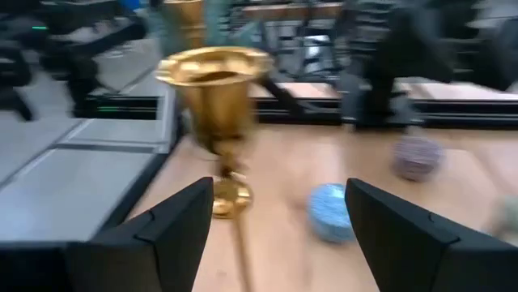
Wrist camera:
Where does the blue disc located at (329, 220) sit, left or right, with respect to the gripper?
right
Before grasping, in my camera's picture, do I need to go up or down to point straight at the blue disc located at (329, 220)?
down
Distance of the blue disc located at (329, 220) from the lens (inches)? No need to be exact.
11
